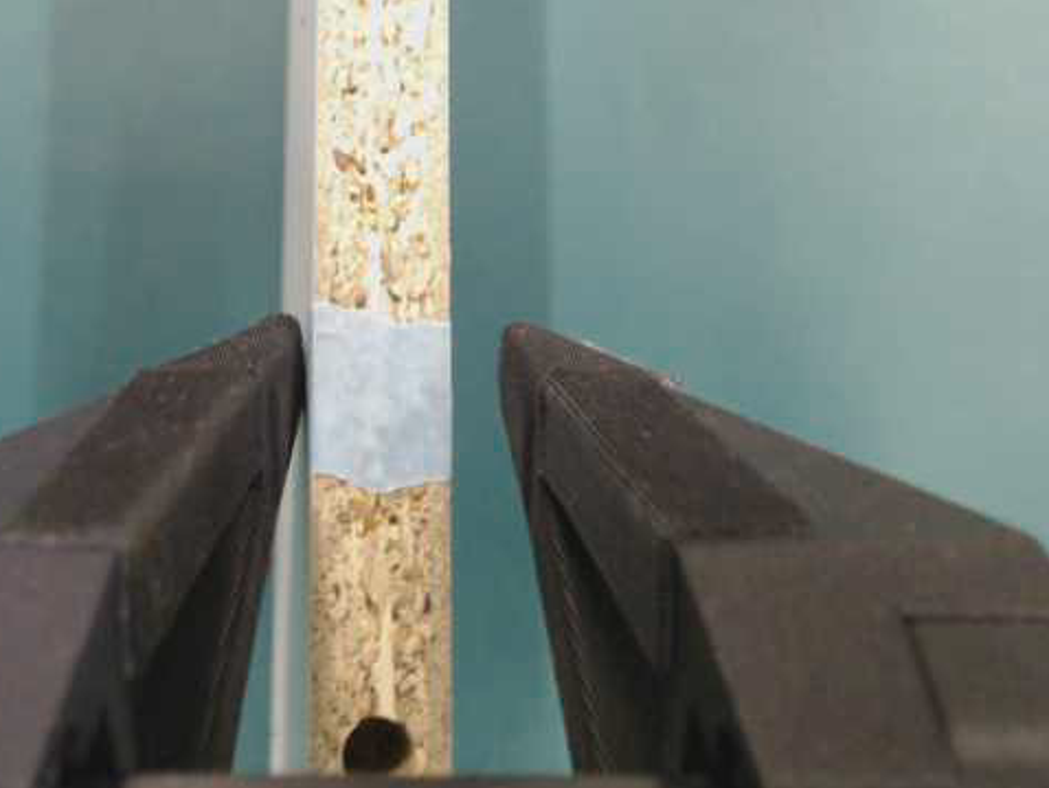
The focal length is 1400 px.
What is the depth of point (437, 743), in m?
0.14
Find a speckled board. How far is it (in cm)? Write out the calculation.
Pixel: (380, 115)
Edge pixels: (317, 278), (448, 278)
Size in the image = 448 - 317 = 131 px
True size ≈ 1.4 cm
Distance = focal length * true size / size in the image = 1400 * 1.4 / 131 = 15.0 cm
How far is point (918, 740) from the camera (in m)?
0.07
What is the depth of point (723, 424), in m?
0.11
